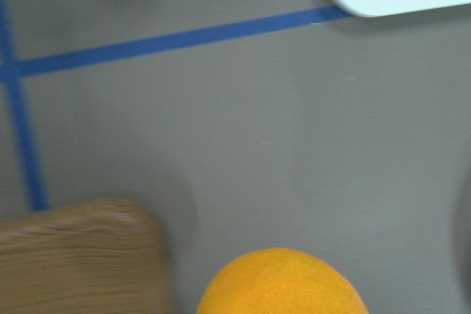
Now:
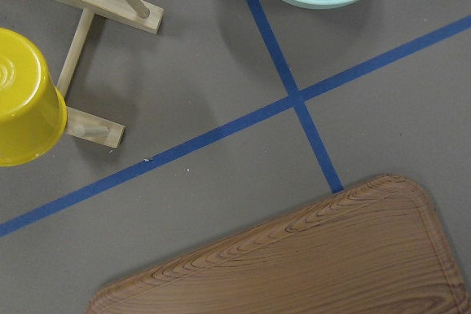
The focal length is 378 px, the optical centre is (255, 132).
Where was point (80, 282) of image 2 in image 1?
out of view
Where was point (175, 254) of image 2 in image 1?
out of view
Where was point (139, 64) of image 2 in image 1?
out of view
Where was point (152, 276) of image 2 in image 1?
out of view
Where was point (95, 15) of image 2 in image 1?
out of view
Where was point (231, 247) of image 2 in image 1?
out of view
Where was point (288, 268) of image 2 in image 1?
out of view
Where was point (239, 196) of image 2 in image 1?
out of view
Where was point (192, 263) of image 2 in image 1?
out of view
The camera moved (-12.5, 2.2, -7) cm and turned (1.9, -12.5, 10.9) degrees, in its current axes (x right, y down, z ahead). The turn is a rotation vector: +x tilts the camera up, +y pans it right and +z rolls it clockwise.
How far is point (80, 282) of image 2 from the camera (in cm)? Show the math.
In image 1: out of view, so can't triangulate
Estimated depth ~ 31.7 cm
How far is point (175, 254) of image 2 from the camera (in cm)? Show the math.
In image 1: out of view, so can't triangulate
Estimated depth ~ 31.6 cm
